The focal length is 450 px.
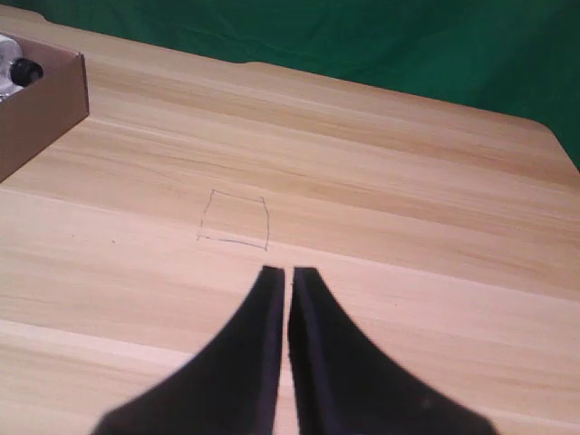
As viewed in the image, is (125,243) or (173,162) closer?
(125,243)

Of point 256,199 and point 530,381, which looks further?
point 256,199

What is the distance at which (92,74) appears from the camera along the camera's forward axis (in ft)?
2.073

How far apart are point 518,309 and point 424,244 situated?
0.109 m

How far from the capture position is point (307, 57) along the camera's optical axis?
102.6cm

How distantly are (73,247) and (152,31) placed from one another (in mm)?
771

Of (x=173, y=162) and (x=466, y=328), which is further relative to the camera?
(x=173, y=162)

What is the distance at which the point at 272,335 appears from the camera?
83 millimetres

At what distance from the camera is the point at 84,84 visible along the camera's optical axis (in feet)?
1.739

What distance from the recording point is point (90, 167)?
0.485m

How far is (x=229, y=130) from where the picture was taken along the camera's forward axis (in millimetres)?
590

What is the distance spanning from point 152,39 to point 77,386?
2.956 ft

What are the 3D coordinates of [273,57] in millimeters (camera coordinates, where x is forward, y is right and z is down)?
(1035, -35, -332)

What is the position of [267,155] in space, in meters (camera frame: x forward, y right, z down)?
(0.564, -0.026, -0.058)

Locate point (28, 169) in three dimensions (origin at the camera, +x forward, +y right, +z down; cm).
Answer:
(46.4, -26.7, -3.2)

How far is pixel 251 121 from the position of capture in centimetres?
61.6

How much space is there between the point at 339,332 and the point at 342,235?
0.395 metres

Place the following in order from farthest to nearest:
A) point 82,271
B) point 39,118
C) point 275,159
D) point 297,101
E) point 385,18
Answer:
1. point 385,18
2. point 297,101
3. point 275,159
4. point 39,118
5. point 82,271

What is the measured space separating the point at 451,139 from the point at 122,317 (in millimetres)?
536

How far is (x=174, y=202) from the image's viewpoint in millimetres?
468

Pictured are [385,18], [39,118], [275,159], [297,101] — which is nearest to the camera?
[39,118]

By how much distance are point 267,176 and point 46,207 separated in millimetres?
232

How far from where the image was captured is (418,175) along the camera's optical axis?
0.592 meters
